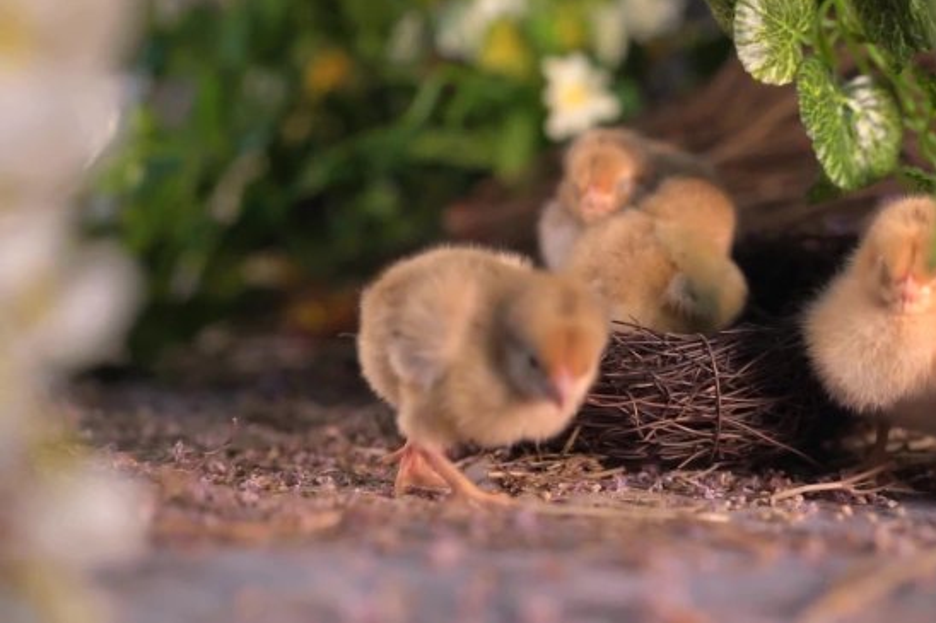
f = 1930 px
What's the depth of the chick with orange beak seen at <477, 357> in this frame, in inches? No need to be exact.

around 23 inches

What's the depth of the spot at pixel <458, 398> in this frame, in inches? No need to be exact.

around 23 inches

What's the depth of the spot at pixel <602, 437> in this frame, in inches? No need to be exact.

around 26 inches

